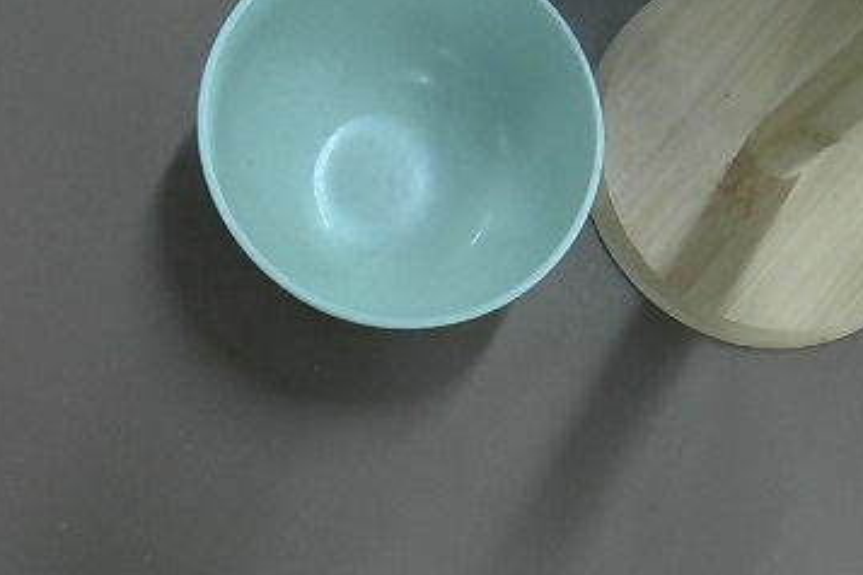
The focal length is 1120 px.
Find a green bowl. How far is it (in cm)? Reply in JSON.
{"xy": [402, 119], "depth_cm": 41.3}
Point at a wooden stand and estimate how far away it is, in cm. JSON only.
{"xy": [784, 170], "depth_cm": 41.6}
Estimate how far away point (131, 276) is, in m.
0.409
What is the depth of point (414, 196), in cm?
41.2
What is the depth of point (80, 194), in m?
0.410
